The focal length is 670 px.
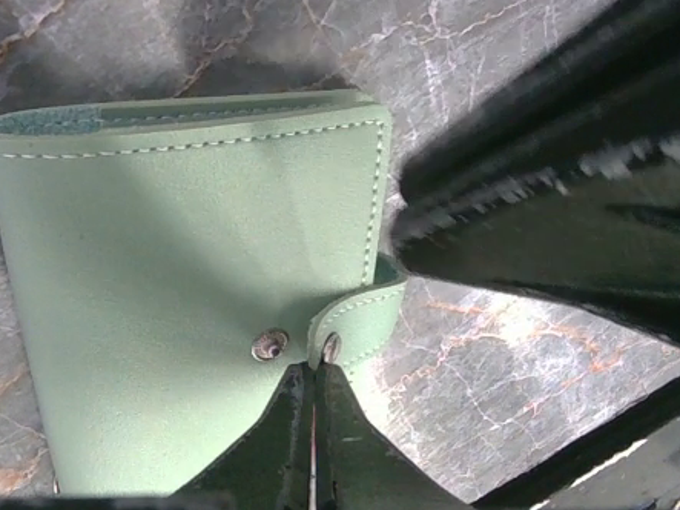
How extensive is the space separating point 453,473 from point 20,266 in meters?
0.182

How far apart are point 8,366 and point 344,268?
77mm

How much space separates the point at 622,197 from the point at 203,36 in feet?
0.271

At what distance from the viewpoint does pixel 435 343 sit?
0.666ft

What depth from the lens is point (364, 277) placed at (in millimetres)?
146

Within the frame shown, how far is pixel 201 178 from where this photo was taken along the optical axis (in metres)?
0.122

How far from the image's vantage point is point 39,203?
0.116 meters

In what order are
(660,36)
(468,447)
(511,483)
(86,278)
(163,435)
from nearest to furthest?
(660,36) < (86,278) < (163,435) < (468,447) < (511,483)

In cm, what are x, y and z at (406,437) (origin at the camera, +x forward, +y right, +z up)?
(22.3, 2.2, -6.2)

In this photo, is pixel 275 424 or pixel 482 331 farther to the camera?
pixel 482 331

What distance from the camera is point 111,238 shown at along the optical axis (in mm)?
122

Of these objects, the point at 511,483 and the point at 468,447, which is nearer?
the point at 468,447

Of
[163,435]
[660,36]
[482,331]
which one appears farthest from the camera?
[482,331]

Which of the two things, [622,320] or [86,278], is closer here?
[622,320]

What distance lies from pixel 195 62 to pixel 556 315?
5.92 inches

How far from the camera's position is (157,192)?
4.73 inches

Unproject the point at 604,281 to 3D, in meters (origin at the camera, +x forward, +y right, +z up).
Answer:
(0.098, 0.039, -0.004)

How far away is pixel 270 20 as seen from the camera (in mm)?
131

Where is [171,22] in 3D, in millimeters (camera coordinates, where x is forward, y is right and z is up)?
(122, -31, 42)

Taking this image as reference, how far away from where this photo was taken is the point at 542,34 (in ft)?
0.530

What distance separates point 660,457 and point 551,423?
0.105 metres

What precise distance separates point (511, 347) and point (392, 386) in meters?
0.046

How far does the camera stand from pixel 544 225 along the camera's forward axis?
0.089 meters
